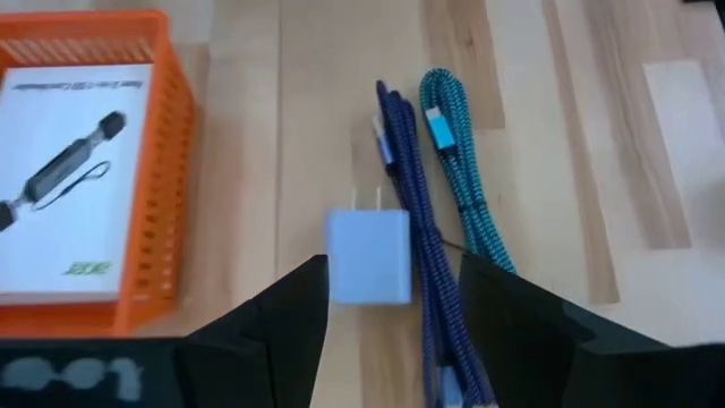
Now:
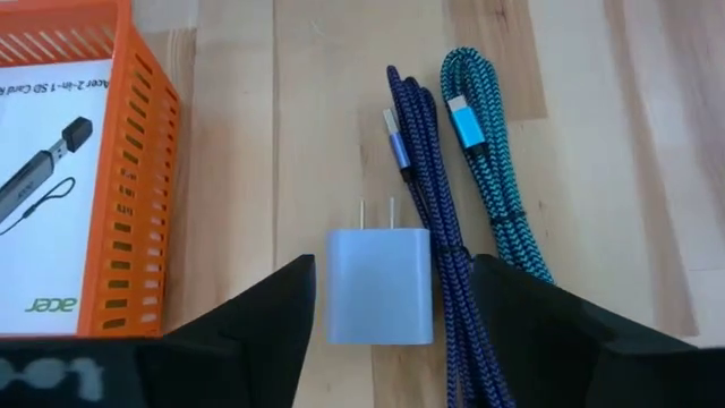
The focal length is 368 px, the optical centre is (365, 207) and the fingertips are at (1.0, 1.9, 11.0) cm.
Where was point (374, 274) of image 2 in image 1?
[363, 246]
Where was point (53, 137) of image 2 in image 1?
[89, 128]
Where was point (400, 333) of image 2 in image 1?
[384, 295]
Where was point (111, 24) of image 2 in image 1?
[147, 36]
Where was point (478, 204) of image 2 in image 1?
[448, 193]
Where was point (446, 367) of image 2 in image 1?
[422, 330]
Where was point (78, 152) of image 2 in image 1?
[113, 140]
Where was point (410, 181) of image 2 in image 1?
[393, 175]
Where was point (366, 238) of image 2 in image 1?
[357, 218]
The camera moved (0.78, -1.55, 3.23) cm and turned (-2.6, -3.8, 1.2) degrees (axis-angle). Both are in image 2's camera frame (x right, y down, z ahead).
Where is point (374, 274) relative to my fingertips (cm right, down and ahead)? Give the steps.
In image 1: (363, 246)
Lens distortion: small
Corrected for the turn = (363, 246) rotated by (2.6, 3.8, -1.2) degrees = (388, 229)
Parallax in y = 229 − 274 = -45 px
Pixels from centre = 229 − 207 = 22 px
Depth = (focal length × move down − pixels from centre × move ahead) ÷ parallax = (368 × (-1.55) − 22 × 3.23) ÷ (-45) = (-570.4 − 71.06) ÷ (-45) = -641.46 ÷ (-45) = 14.3 cm
Right of the camera = (x − centre x) × depth ÷ focal length = (374 − 365) × 14.3 ÷ 368 = 0.3 cm
Down from the camera = (y − centre y) × depth ÷ focal length = (274 − 207) × 14.3 ÷ 368 = 2.6 cm
From the fingertips = (right, down, depth) − fingertips = (0.3, 2.6, 14.3) − (1.0, 1.9, 11.0) = (-0.7, 0.7, 3.3) cm
Would the fingertips close on that exact spot? no
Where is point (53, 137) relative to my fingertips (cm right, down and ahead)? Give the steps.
In image 1: (89, 128)
Lens distortion: small
Corrected for the turn = (89, 128) rotated by (2.6, 3.8, -1.2) degrees = (121, 120)
Parallax in x = 121 − 53 = 68 px
Pixels from centre = 121 − 365 = -244 px
Depth = (focal length × move right − pixels from centre × move ahead) ÷ parallax = (368 × 0.78 − (-244) × 3.23) ÷ 68 = (287.04 − (-788.12)) ÷ 68 = 1075.16 ÷ 68 = 15.8 cm
Right of the camera = (x − centre x) × depth ÷ focal length = (53 − 365) × 15.8 ÷ 368 = -13.4 cm
Down from the camera = (y − centre y) × depth ÷ focal length = (137 − 207) × 15.8 ÷ 368 = -3.0 cm
From the fingertips = (right, down, depth) − fingertips = (-13.4, -3.0, 15.8) − (1.0, 1.9, 11.0) = (-14.4, -4.9, 4.8) cm
Would the fingertips close on that exact spot? no
